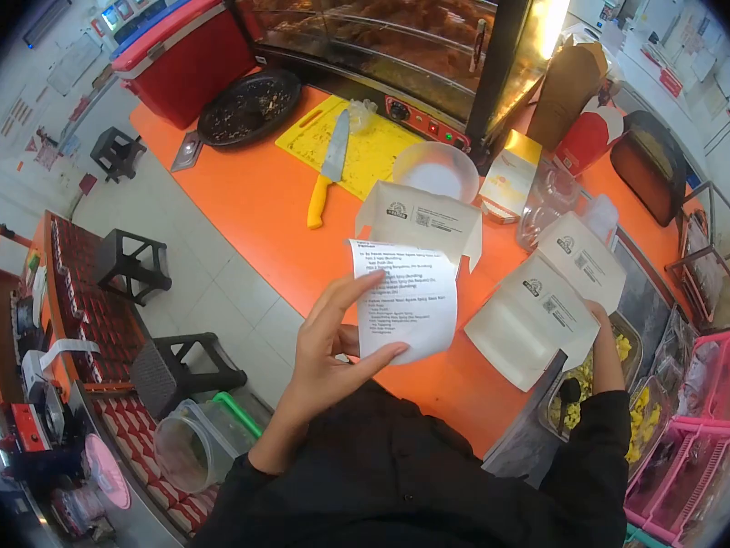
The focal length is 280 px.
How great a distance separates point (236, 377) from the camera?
4.126 ft

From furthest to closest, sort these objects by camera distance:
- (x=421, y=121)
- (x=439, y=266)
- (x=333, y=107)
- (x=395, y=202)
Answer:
(x=333, y=107), (x=421, y=121), (x=395, y=202), (x=439, y=266)

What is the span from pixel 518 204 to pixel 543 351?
1.055ft

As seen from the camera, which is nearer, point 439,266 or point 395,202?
point 439,266

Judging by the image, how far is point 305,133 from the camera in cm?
67.4

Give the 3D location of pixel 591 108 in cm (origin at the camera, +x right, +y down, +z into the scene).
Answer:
(50.9, -38.3, 39.2)

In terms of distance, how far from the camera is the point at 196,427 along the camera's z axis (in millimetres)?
730

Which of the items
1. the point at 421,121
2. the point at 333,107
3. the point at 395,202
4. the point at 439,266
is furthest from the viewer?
the point at 333,107

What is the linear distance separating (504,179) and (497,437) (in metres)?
0.57

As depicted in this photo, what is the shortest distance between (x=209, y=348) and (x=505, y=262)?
4.690ft

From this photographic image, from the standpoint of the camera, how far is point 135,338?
1.14m

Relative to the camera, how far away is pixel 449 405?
49.1 cm

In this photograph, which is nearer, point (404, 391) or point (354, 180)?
point (404, 391)

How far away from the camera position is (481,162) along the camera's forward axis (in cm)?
57.6

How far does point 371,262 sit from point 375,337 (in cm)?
6.3

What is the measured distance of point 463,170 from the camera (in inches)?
21.22

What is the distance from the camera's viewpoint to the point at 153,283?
1472mm

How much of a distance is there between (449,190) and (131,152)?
2.90 m

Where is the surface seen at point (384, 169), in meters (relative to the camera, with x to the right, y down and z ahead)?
(0.045, -0.246, 0.632)

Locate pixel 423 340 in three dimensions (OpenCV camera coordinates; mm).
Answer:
(47, 54, 220)

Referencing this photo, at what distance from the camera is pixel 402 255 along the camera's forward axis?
0.21m

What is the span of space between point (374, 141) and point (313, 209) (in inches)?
9.38
